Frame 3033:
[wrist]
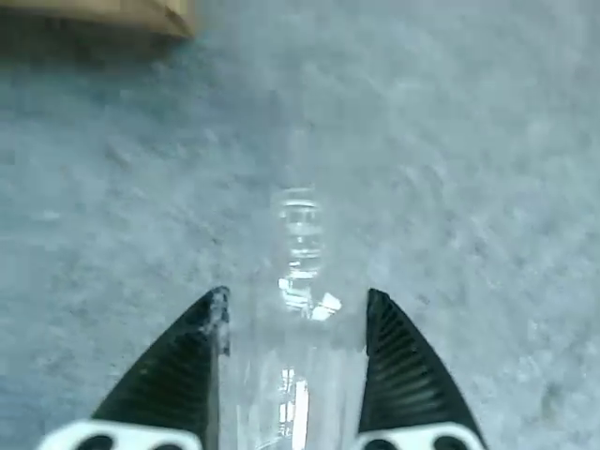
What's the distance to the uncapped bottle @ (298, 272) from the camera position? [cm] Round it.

Around 19 cm.

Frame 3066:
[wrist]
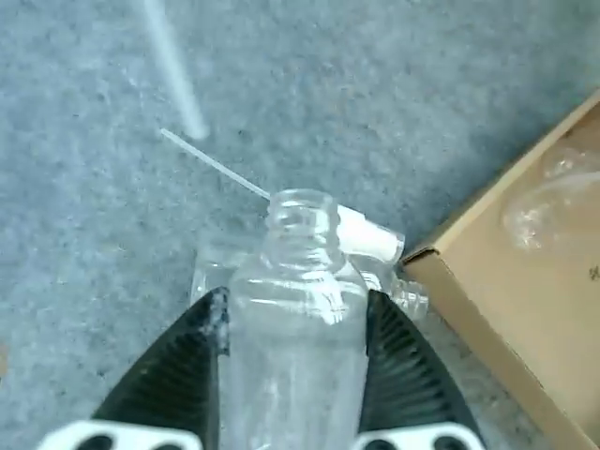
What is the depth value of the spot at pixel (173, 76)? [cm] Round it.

I'd say 24 cm.

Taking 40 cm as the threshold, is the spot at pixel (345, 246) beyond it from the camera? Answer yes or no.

No

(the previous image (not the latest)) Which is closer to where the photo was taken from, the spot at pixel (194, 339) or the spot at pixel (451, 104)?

The spot at pixel (194, 339) is closer to the camera.

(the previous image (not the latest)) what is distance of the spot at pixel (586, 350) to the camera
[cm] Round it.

21 cm or so.

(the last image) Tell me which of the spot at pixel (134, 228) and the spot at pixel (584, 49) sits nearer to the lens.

The spot at pixel (134, 228) is closer.

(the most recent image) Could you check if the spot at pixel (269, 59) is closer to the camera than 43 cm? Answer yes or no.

Yes

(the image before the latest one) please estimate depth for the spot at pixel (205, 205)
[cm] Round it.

Roughly 18 cm.

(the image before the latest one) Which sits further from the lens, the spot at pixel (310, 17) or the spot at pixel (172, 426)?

The spot at pixel (310, 17), it's more distant.

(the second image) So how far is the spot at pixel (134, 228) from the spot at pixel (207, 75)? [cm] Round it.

~10 cm

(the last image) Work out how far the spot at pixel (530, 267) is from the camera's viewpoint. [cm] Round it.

The depth is 24 cm.

